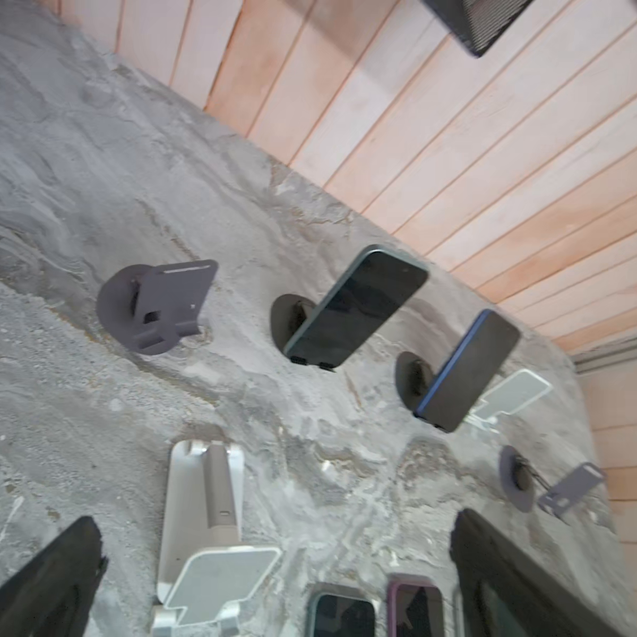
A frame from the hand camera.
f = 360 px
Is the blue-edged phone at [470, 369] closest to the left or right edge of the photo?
right
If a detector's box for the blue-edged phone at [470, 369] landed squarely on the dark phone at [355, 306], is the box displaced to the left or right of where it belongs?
left
